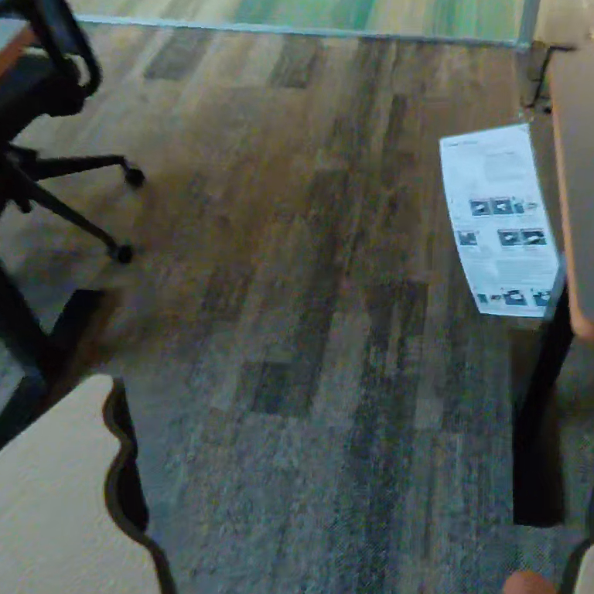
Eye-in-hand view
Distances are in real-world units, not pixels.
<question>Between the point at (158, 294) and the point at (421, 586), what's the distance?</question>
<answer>110cm</answer>
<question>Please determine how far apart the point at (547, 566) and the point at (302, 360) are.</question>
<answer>78cm</answer>
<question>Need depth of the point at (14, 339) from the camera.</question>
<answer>151cm</answer>
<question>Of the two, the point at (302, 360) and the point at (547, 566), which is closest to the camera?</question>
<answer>the point at (547, 566)</answer>
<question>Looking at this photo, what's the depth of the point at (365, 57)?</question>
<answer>275cm</answer>
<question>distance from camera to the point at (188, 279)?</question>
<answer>188cm</answer>
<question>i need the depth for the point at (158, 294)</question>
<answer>185cm</answer>
